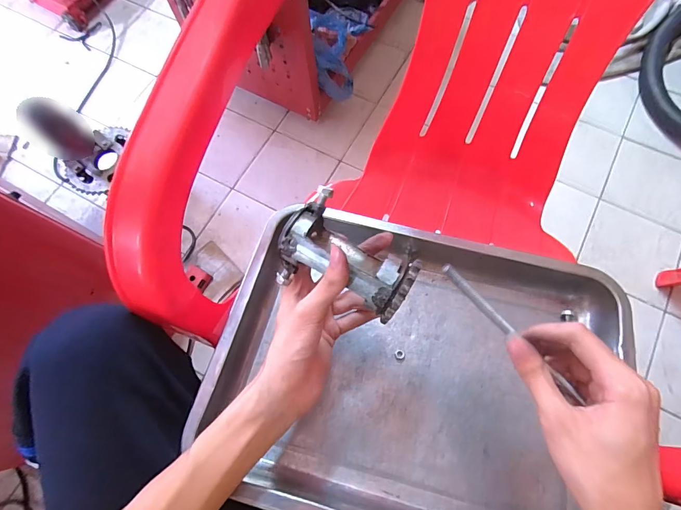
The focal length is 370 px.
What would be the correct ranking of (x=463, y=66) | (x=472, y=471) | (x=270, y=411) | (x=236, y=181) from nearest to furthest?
1. (x=270, y=411)
2. (x=472, y=471)
3. (x=463, y=66)
4. (x=236, y=181)

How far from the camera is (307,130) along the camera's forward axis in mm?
987

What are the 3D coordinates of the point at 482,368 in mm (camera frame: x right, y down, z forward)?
(150, 120, 389)

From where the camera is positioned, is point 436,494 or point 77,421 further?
point 436,494

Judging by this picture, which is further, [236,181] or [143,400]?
[236,181]

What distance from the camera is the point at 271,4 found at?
1.037 feet

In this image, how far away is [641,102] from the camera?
1003mm

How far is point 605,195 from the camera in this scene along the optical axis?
90.1 centimetres

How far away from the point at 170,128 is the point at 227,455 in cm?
25.0

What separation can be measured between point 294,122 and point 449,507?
91.6cm

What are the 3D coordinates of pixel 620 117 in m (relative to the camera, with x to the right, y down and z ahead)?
(0.748, -0.367, 0.982)

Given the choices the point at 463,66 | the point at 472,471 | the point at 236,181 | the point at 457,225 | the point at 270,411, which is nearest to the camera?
the point at 270,411

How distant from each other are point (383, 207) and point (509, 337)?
271 millimetres

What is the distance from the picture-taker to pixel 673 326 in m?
0.782

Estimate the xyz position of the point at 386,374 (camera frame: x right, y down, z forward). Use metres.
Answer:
(0.049, 0.126, 0.387)

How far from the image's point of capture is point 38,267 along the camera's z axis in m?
0.490

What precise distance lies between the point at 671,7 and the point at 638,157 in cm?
48.0

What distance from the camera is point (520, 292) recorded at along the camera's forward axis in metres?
0.423

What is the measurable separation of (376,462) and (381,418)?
0.129 ft

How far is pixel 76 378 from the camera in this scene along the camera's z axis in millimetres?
291

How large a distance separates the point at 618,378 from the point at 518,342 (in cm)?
5.9

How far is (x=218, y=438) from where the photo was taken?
0.272 meters

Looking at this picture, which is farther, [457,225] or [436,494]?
[457,225]
